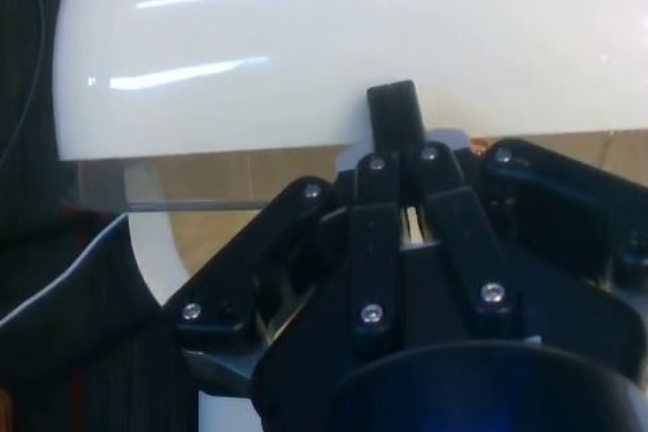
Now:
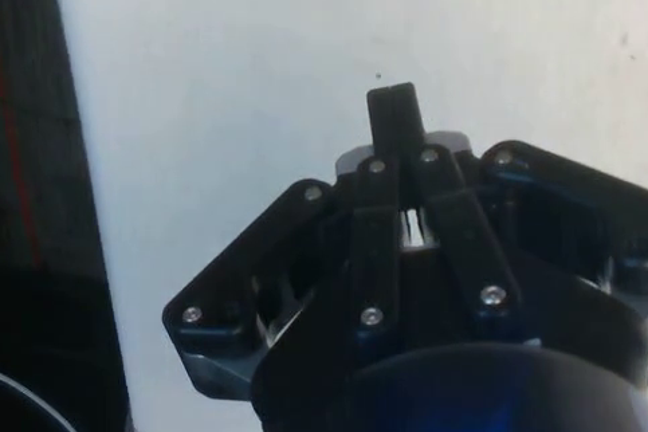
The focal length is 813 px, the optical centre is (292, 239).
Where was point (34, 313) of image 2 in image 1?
out of view
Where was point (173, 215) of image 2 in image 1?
out of view
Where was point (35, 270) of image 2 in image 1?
out of view
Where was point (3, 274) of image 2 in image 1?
out of view
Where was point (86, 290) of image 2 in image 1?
out of view
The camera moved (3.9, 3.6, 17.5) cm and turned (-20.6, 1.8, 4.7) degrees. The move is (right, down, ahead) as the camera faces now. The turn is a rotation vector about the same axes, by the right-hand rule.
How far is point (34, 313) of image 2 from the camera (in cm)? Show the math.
In image 1: out of view, so can't triangulate
Depth ≈ 175.3 cm
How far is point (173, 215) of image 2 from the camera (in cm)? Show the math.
In image 1: out of view, so can't triangulate
Depth ≈ 49.8 cm
